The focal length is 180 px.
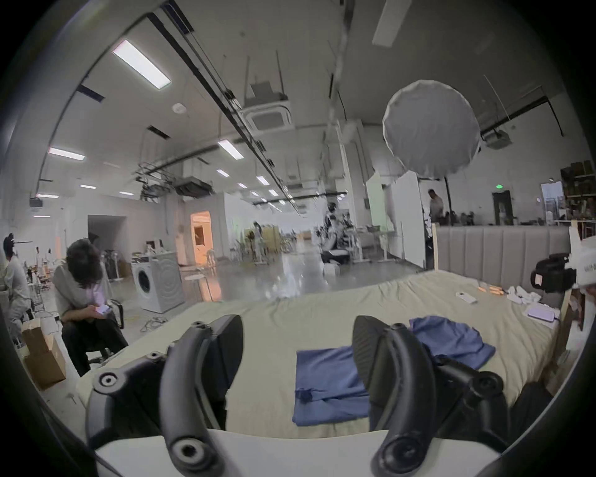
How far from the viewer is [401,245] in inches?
139.28

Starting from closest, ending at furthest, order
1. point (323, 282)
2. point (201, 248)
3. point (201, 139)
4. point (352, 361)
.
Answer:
1. point (352, 361)
2. point (323, 282)
3. point (201, 139)
4. point (201, 248)

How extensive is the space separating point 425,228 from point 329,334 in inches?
111.74

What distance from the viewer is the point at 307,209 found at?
767.1 cm

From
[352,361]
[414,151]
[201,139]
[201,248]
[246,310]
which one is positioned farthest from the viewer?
[201,248]

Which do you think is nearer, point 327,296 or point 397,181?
point 327,296

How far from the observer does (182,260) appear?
6549 mm

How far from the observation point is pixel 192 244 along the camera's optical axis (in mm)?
6857

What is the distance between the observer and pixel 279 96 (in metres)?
2.626

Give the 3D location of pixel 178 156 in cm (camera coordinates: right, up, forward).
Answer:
(-502.8, 350.9, 581.8)

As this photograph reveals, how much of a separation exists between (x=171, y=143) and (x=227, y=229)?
4.374 m

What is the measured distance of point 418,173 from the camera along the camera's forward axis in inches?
49.98

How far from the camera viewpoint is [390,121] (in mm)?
1072

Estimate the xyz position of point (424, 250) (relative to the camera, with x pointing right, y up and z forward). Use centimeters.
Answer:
(214.5, -18.5, 250.4)

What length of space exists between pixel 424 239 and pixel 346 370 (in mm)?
2889

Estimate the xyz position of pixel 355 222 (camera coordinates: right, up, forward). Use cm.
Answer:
(202.3, 58.8, 598.0)

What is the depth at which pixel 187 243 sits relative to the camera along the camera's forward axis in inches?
272.29

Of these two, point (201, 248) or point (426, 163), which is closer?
point (426, 163)

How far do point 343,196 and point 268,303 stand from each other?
279.82 inches

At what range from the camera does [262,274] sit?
172.28 inches

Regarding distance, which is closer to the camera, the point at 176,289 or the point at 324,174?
the point at 176,289

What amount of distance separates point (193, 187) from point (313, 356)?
746.8 centimetres

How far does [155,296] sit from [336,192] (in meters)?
7.259
